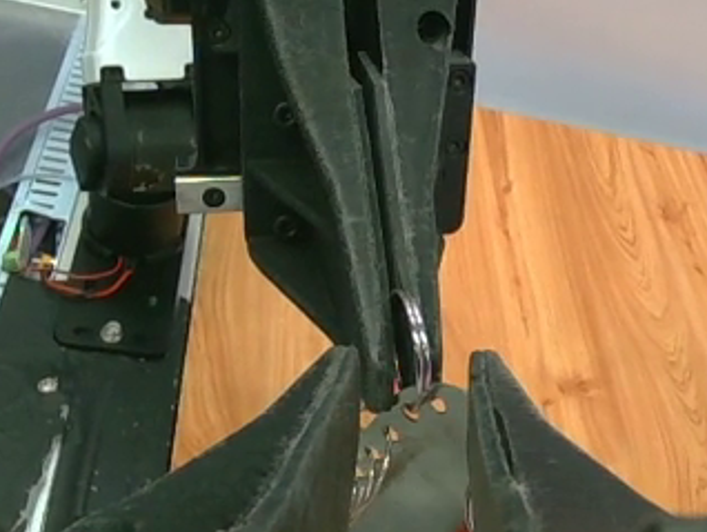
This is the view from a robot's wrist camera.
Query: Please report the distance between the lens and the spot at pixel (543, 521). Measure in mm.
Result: roughly 75 mm
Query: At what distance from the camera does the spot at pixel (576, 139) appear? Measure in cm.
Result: roughly 84.9 cm
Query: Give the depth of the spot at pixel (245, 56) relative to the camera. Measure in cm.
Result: roughly 20.6 cm
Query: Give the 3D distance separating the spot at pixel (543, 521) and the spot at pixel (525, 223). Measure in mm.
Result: roughly 687 mm
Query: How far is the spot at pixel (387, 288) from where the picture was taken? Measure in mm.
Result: roughly 174 mm
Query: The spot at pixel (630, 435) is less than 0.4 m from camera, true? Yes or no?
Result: no
